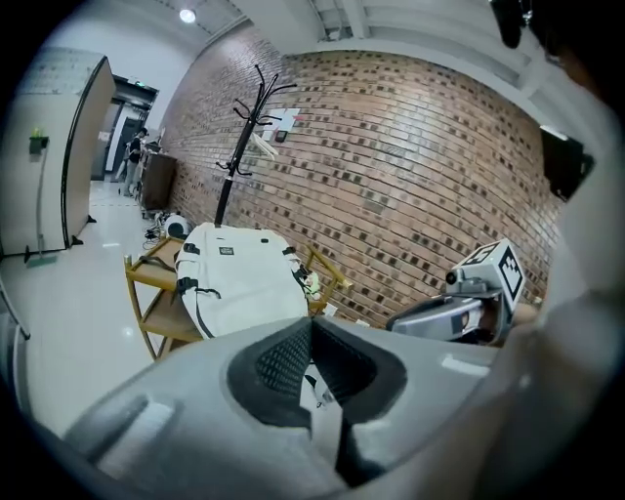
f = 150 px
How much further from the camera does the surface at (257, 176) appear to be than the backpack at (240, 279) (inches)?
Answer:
28.4
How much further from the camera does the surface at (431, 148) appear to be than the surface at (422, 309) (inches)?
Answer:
18.7
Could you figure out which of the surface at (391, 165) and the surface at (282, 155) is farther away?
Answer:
surface at (282, 155)
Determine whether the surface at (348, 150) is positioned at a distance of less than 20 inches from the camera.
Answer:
No.
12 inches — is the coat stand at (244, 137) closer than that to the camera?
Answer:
No.
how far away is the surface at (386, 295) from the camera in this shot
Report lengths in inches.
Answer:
32.4
